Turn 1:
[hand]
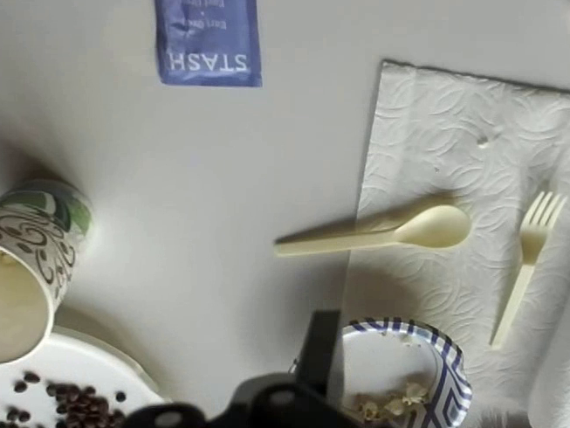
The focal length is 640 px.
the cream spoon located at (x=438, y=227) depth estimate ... 0.46 m
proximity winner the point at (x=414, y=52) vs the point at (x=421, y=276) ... the point at (x=414, y=52)
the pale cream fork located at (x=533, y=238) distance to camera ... 0.46 m
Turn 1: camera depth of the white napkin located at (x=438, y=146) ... 0.44 m
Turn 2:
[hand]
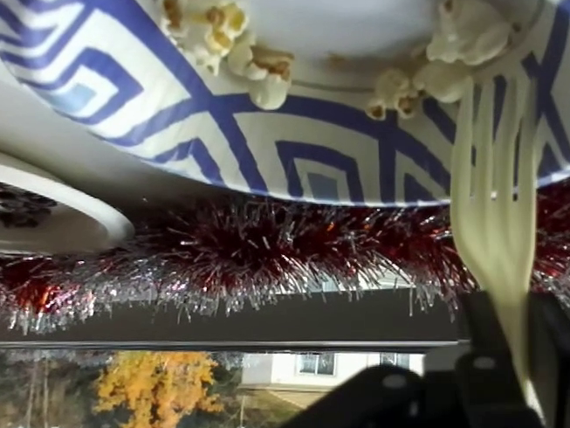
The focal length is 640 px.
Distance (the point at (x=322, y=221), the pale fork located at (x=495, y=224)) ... 0.14 m
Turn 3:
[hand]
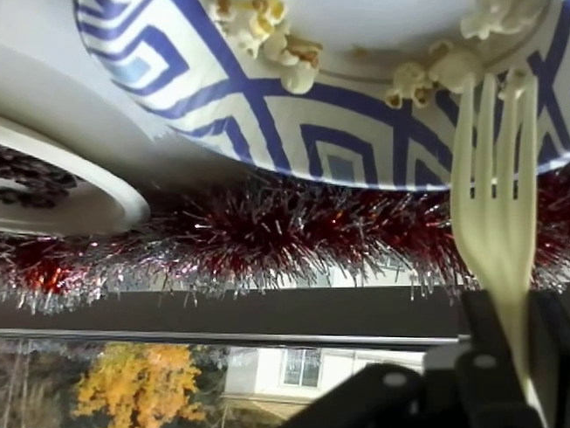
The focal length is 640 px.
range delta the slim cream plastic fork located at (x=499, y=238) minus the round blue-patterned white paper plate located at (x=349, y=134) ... -0.08 m
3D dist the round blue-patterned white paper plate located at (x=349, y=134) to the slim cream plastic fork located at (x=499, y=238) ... 0.09 m
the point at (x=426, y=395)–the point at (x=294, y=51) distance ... 0.13 m
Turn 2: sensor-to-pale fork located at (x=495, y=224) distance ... 0.16 m
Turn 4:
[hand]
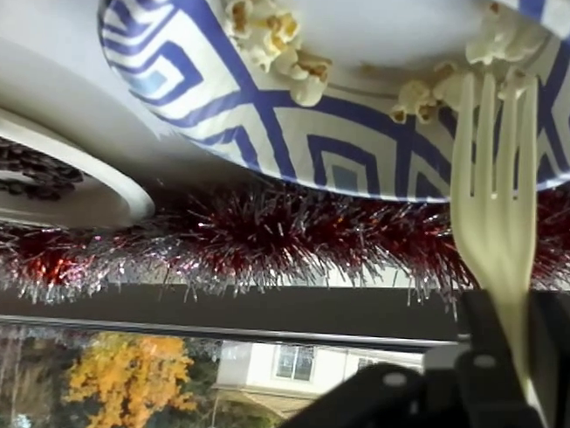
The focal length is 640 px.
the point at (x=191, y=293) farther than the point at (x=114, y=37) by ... 0.50 m
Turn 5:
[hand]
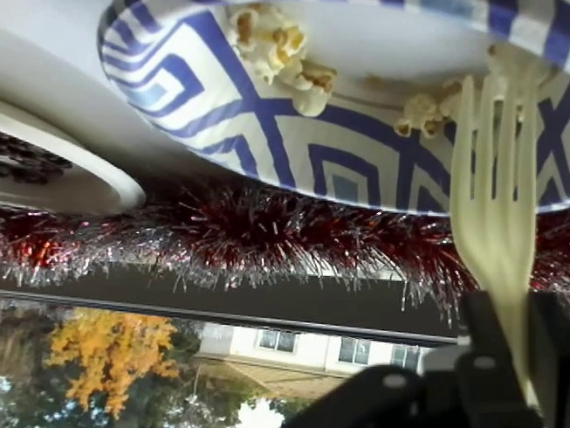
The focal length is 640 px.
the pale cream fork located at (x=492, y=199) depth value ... 0.16 m
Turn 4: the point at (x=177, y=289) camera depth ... 0.68 m
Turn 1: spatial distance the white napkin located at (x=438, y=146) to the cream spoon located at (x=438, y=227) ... 0.06 m
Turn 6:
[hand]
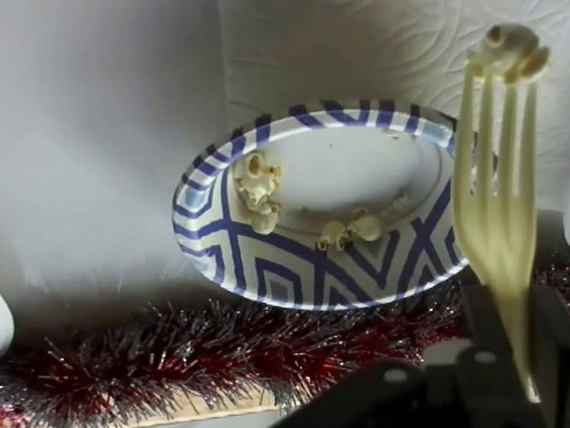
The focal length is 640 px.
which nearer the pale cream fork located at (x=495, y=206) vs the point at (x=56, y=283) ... the pale cream fork located at (x=495, y=206)
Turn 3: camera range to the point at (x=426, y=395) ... 0.12 m
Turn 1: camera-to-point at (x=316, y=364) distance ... 0.13 m
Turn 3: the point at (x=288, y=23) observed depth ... 0.21 m
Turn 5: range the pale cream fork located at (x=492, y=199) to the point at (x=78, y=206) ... 0.35 m
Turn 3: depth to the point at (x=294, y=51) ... 0.22 m
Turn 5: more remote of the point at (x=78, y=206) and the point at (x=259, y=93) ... the point at (x=78, y=206)
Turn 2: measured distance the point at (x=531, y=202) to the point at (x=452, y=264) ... 0.13 m
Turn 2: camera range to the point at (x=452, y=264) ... 0.28 m
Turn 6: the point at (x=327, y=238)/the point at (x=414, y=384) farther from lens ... the point at (x=327, y=238)
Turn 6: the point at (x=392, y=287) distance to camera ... 0.34 m
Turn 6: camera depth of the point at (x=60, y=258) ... 0.37 m
